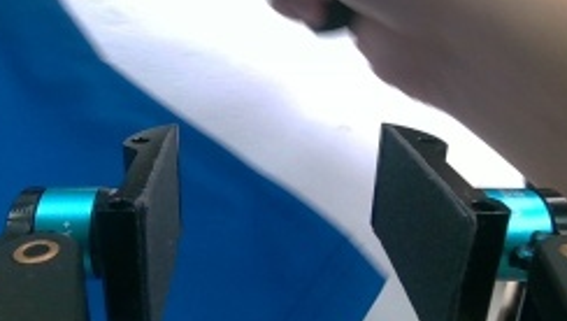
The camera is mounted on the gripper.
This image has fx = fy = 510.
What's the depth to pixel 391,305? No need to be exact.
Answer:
20 centimetres.
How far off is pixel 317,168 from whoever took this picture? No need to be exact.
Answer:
23 centimetres.
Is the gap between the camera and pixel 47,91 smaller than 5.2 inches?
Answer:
No.
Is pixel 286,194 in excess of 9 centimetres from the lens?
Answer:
Yes.
